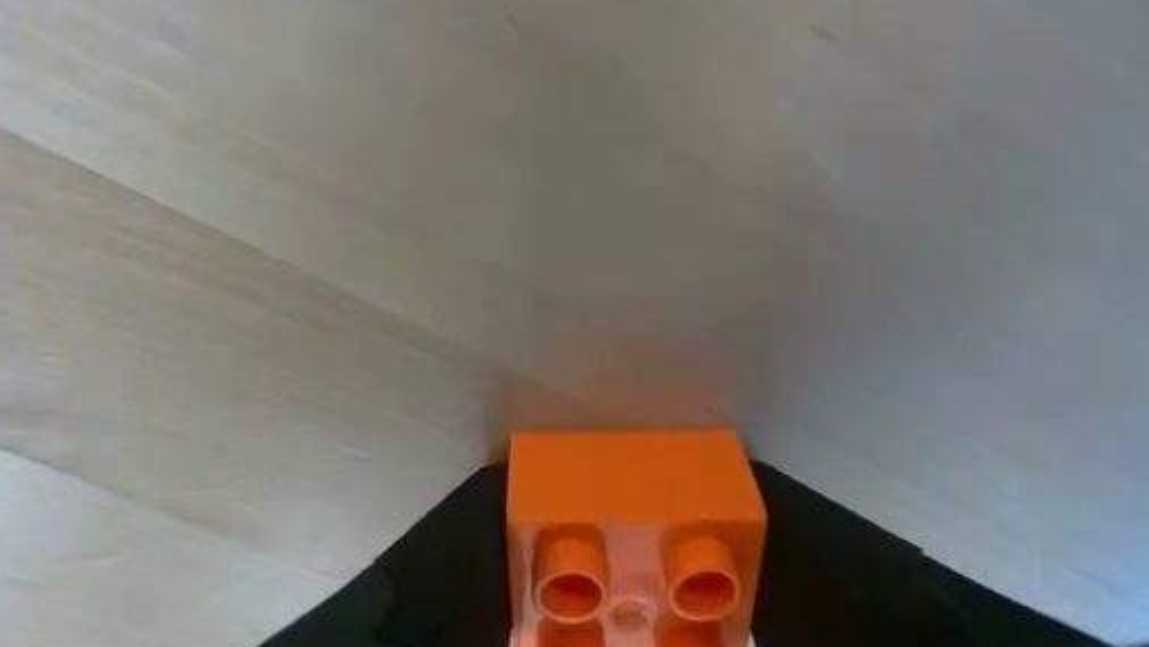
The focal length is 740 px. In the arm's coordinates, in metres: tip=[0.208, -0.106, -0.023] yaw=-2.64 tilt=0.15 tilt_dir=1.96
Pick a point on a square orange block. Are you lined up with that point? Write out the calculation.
Square orange block: at (636, 564)
Going straight down, the gripper lands at: (620, 501)
Gap right in the image ≈ 0.000 m
Gap up in the image ≈ 0.008 m, after correcting for the viewing angle (in raw pixels, the point is below the landing spot)
Image right, in the arm's axes = (cos(yaw), sin(yaw)) = (cos(-2.64), sin(-2.64)) = (-0.877, -0.481)
Image up, in the arm's axes = (-sin(yaw), cos(yaw)) = (0.481, -0.877)
Move = gap right * image right + gap up * image up = 0.000 * (-0.877, -0.481) + 0.008 * (0.481, -0.877) = (0.004, -0.007) m
Target = tip + move = (0.208, -0.106) + (0.004, -0.007) = (0.212, -0.113) m
Distance to move = sqrt(0.004^2 + (-0.007)^2) = 0.008 m
Lined up (within 0.02 m)? 0.008 < 0.02, so yes
